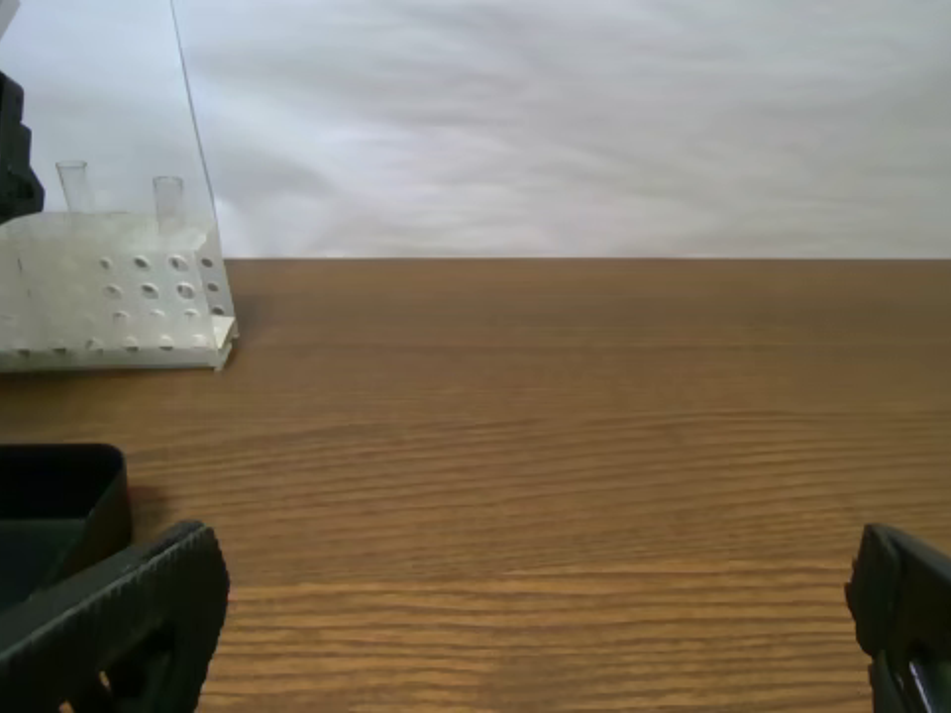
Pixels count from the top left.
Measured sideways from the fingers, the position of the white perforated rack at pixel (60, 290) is 32.3 cm to the left.
